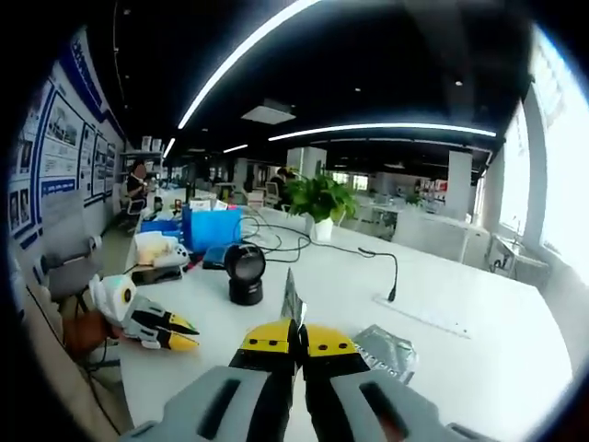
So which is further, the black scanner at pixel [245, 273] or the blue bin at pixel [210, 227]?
the blue bin
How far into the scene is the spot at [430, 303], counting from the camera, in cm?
43.1 centimetres
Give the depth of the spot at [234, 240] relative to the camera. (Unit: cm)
75.1 centimetres
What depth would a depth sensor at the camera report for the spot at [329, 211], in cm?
85.8 centimetres
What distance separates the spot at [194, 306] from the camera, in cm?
36.0 centimetres
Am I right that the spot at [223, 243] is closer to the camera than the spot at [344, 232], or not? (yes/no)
yes
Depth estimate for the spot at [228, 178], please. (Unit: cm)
541.0 centimetres
